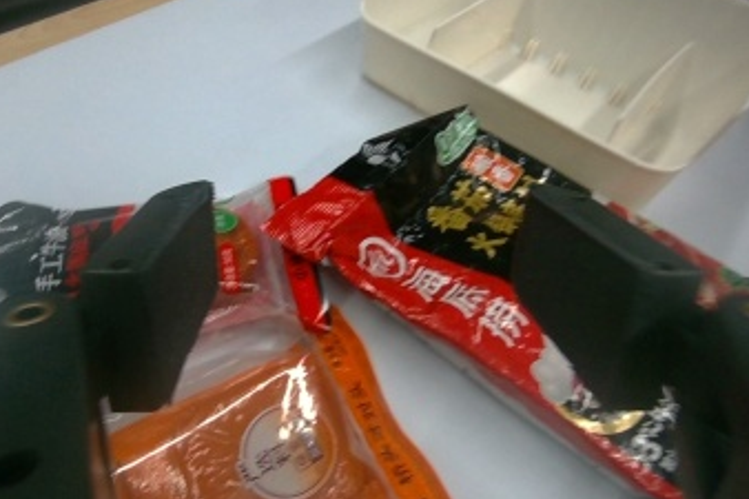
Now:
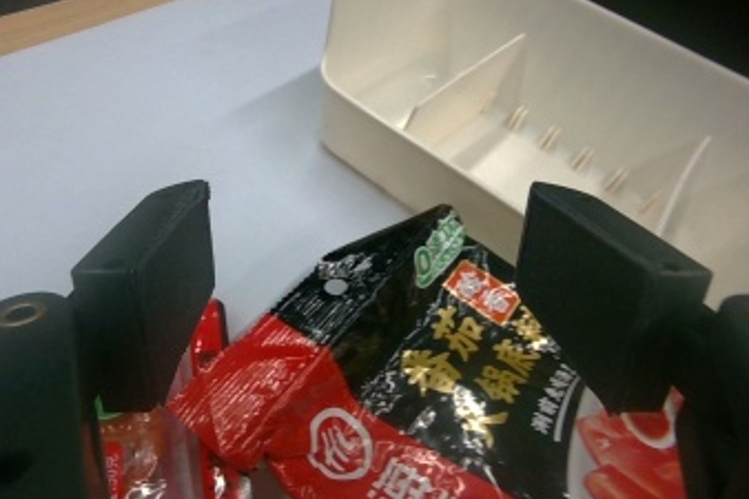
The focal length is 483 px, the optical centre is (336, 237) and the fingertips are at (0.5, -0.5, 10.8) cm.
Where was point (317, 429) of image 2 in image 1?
[365, 248]
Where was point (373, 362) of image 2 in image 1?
[405, 210]
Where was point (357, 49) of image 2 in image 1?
out of view
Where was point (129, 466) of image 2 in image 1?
[240, 265]
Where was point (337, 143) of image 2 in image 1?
[376, 71]
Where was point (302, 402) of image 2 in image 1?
[353, 227]
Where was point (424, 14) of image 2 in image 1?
out of view
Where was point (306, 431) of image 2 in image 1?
[357, 248]
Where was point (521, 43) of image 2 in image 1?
out of view
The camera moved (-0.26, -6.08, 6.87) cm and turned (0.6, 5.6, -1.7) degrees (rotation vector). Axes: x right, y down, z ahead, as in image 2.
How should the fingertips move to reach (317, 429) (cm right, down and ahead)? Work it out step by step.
In image 1: (365, 248)
Lens distortion: small
Without the rotation = (365, 248) rotated by (-0.6, -5.6, 1.7) degrees = (317, 253)
Shift in y = 253 − 429 = -176 px
Pixels from centre = 253 − 237 = 16 px
Depth = (focal length × move down − pixels from centre × move ahead) / shift = (483 × (-6.08) − 16 × 6.87) / (-176) = (-2936.64 − 109.92) / (-176) = -3046.56 / (-176) = 17.3 cm
Right of the camera = (x − centre x) × depth / focal length = (317 − 336) × 17.3 / 483 = -0.7 cm
Down from the camera = (y − centre y) × depth / focal length = (429 − 237) × 17.3 / 483 = 6.9 cm
From the fingertips = (right, down, depth) − fingertips = (-0.7, 6.9, 17.3) − (0.5, -0.5, 10.8) = (-1.2, 7.4, 6.5) cm
Between the fingers? no
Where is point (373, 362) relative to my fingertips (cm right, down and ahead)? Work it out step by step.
In image 1: (405, 210)
Lens distortion: small
Without the rotation = (405, 210) rotated by (-0.6, -5.6, 1.7) degrees = (358, 217)
Shift in y = 217 − 362 = -145 px
Pixels from centre = 217 − 237 = -20 px
Depth = (focal length × move down − pixels from centre × move ahead) / shift = (483 × (-6.08) − (-20) × 6.87) / (-145) = (-2936.64 − (-137.4)) / (-145) = -2799.24 / (-145) = 19.3 cm
Right of the camera = (x − centre x) × depth / focal length = (373 − 336) × 19.3 / 483 = 1.5 cm
Down from the camera = (y − centre y) × depth / focal length = (362 − 237) × 19.3 / 483 = 5.0 cm
From the fingertips = (right, down, depth) − fingertips = (1.5, 5.0, 19.3) − (0.5, -0.5, 10.8) = (1.0, 5.5, 8.5) cm
Between the fingers? no
